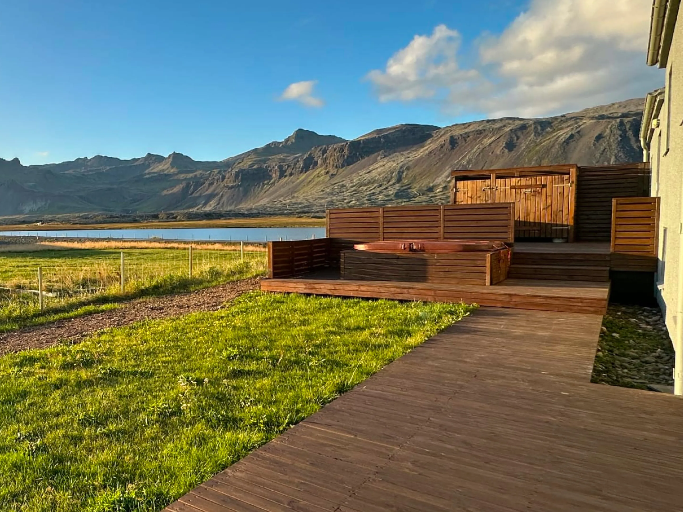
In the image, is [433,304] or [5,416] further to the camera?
[433,304]

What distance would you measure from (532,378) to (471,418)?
3.75 feet

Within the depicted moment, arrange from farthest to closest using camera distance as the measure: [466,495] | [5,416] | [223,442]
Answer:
[5,416]
[223,442]
[466,495]

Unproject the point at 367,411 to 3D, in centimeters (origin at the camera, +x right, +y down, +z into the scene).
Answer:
(20, 120, 351)

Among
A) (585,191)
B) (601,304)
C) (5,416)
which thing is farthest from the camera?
(585,191)

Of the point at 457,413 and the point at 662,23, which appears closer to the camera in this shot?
the point at 457,413

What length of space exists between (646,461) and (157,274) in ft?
45.0

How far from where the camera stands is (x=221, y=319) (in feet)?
25.6

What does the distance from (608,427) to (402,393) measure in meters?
1.52

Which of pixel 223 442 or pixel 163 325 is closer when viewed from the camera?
pixel 223 442

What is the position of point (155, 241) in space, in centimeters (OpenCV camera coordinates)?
(-1909, -150, 4652)

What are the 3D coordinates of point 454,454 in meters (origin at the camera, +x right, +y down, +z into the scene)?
(0.70, 1.22, 2.80)

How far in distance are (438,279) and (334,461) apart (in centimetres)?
649

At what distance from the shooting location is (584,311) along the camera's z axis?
22.5 ft

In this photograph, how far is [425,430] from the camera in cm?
315

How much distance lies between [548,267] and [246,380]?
6975 mm

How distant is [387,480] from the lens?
2534 millimetres

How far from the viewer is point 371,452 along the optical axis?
2.85 metres

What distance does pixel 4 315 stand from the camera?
30.9 feet

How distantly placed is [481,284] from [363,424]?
5.66m

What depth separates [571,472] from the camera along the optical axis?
102 inches

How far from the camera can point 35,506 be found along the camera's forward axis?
104 inches

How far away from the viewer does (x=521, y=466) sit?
2.65 meters
